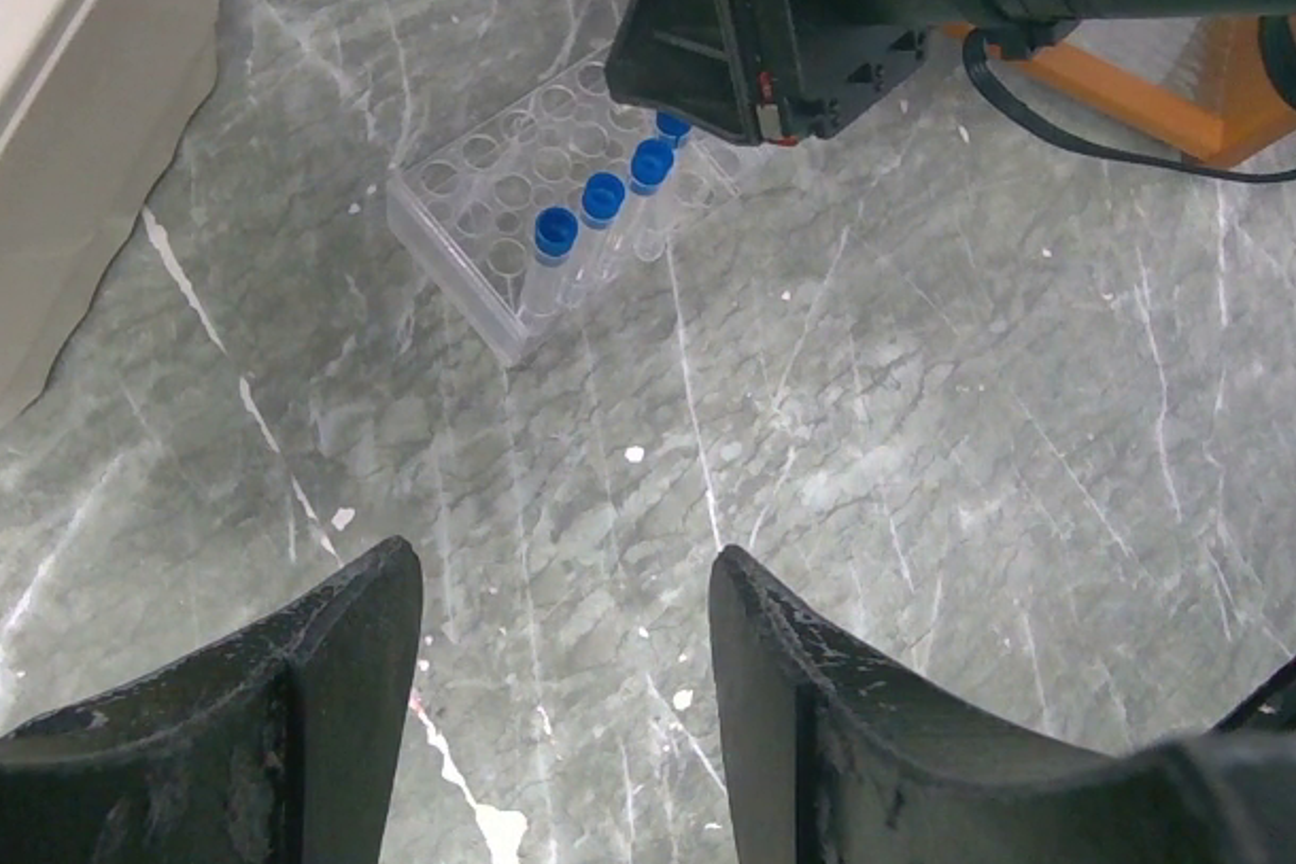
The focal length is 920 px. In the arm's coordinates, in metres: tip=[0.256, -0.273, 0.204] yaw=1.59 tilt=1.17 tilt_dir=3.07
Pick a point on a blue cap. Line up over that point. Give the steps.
Blue cap: pixel (555, 223)
Where the gripper would land: (465, 636)
Error right in the image ≈ 0.013 m
Error up in the image ≈ 0.120 m
Image right, in the arm's axes = (cos(yaw), sin(yaw)) = (cos(1.59), sin(1.59)) = (-0.019, 1.000)
Image up, in the arm's axes = (-sin(yaw), cos(yaw)) = (-1.000, -0.019)
Move = error right · image right + error up · image up = 0.013 · (-0.019, 1.000) + 0.120 · (-1.000, -0.019) = (-0.120, 0.011) m
New position = tip + move = (0.256, -0.273) + (-0.120, 0.011) = (0.136, -0.262) m
Distance to move = √((-0.120)² + 0.011²) = 0.121 m
Already lined up (within 0.02 m)? 0.121 ≥ 0.02, so no
